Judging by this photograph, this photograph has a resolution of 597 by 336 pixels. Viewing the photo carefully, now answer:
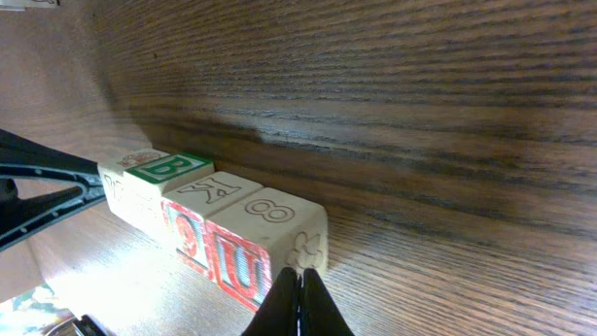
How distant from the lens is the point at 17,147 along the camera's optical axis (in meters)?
0.15

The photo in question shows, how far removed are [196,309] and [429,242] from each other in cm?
18.4

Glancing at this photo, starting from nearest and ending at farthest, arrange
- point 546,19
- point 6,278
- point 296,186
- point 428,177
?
point 546,19 < point 428,177 < point 296,186 < point 6,278

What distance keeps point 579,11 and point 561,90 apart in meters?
0.01

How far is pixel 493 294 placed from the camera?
85 millimetres

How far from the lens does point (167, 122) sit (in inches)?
6.39

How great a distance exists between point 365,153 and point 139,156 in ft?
0.39

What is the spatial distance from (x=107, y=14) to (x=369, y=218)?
17.2 cm

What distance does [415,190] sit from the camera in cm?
9.0

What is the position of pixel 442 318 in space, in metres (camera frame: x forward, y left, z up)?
(0.098, -0.045, -0.047)

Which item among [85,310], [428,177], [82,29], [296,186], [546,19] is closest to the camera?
[546,19]

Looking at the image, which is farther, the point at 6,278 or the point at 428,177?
the point at 6,278

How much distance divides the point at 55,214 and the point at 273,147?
0.13 meters

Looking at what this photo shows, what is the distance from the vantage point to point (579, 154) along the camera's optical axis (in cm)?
6.5

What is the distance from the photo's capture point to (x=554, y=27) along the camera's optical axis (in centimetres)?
6.1

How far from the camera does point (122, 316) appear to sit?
14.37 inches

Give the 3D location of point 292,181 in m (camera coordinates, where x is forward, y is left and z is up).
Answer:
(0.119, 0.002, -0.005)

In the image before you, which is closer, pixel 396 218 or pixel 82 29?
pixel 396 218

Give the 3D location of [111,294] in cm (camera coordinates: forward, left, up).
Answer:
(36.6, 21.9, -14.9)

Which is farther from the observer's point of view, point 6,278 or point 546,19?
point 6,278

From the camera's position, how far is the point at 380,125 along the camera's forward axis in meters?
0.09

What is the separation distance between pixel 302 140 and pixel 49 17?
8.91 inches

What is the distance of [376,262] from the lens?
0.11 m
